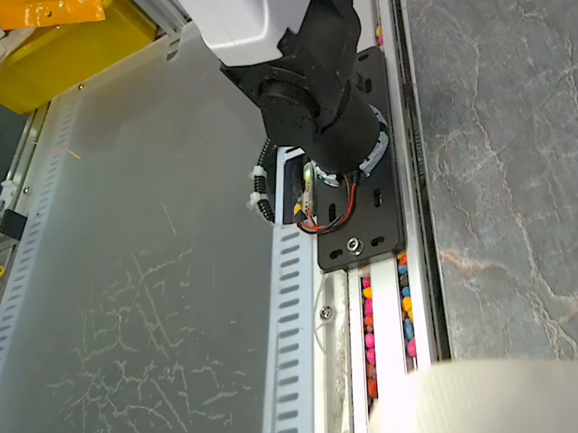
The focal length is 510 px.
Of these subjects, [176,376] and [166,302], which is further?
[166,302]

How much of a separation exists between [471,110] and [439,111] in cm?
2.7

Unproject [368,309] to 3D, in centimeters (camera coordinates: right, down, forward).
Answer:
(6.0, 6.2, 36.4)

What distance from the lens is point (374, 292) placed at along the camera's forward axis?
36.3 cm

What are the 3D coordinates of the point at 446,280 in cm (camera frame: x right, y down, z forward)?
(10.8, 4.0, 33.2)

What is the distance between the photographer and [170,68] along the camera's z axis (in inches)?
25.83

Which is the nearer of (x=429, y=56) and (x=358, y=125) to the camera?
(x=358, y=125)

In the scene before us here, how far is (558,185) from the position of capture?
12.25 inches

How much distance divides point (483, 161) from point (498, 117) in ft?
0.120

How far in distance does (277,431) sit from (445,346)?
0.425ft

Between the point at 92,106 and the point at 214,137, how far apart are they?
10.38 inches

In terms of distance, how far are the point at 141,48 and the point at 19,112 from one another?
230 millimetres

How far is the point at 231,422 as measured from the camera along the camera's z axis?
15.20 inches

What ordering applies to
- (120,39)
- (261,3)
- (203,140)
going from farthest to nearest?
(120,39) > (203,140) > (261,3)

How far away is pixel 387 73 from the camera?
0.443 m

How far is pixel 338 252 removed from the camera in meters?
0.386

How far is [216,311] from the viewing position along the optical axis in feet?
1.446

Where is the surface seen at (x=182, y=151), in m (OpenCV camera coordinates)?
(-0.108, -0.067, 0.565)

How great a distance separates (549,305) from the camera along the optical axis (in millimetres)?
286

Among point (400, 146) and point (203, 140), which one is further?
point (203, 140)

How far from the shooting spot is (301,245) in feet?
1.364

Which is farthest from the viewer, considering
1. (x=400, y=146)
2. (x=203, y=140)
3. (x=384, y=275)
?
(x=203, y=140)

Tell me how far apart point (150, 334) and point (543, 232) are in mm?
339
